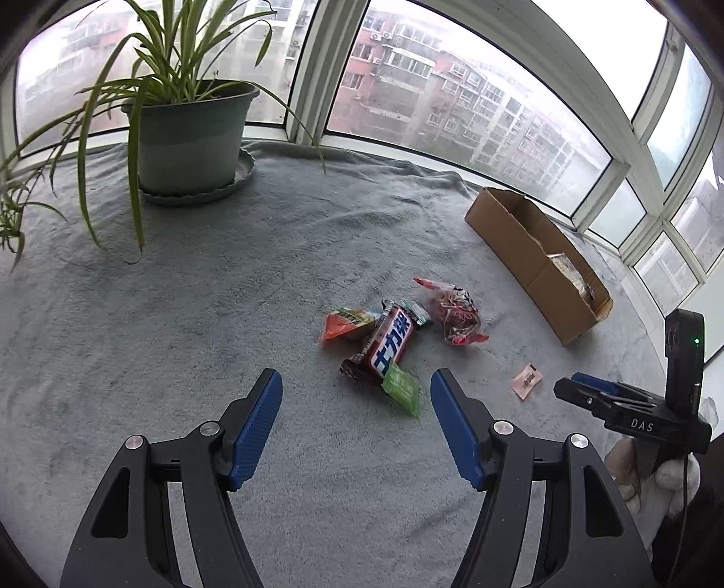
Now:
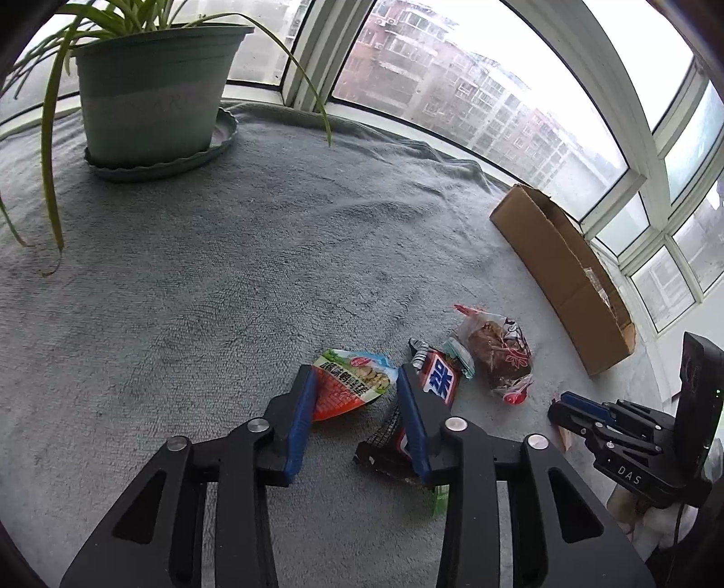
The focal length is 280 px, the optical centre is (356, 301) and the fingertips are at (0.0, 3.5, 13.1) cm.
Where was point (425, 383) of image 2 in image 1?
[389, 325]
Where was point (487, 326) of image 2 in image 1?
[439, 292]
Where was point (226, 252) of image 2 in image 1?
[255, 251]
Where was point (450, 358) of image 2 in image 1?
[407, 310]
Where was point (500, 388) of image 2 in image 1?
[451, 336]
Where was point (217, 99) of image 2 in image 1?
[238, 144]
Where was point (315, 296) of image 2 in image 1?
[315, 277]
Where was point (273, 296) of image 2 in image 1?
[287, 277]
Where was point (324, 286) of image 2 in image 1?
[322, 270]
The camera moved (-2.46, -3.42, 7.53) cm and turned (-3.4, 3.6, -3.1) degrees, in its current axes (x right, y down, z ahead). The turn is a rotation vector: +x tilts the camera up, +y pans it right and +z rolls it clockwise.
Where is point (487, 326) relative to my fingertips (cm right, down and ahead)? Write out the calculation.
Same point in image 1: (439, 292)
Lens distortion: too large to triangulate
Depth ≈ 16.1 cm
Right of the camera ≈ 8.2 cm
Down from the camera ≈ 1.6 cm
From the fingertips = (right, down, depth) − fingertips = (8.2, 1.6, 16.1) − (0.0, 3.5, 13.1) = (8.2, -1.9, 3.0) cm
Between the fingers? no
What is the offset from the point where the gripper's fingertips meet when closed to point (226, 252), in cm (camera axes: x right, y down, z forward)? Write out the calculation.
Same point in image 1: (255, 251)
Lens distortion: small
With the camera's turn undone = (255, 251) rotated by (3.4, -3.6, 3.1) degrees = (237, 226)
Shift in y = 226 − 252 = -26 px
Pixels from centre = 226 − 301 = -75 px
Depth = (focal length × move down − pixels from centre × move ahead) ÷ shift = (280 × (-3.42) − (-75) × 7.53) ÷ (-26) = (-957.6 − (-564.75)) ÷ (-26) = -392.85 ÷ (-26) = 15.1 cm
Right of the camera ≈ -7.8 cm
Down from the camera ≈ -2.9 cm
From the fingertips = (right, down, depth) − fingertips = (-7.8, -2.9, 15.1) − (0.0, 3.5, 13.1) = (-7.8, -6.4, 2.0) cm
Between the fingers? no
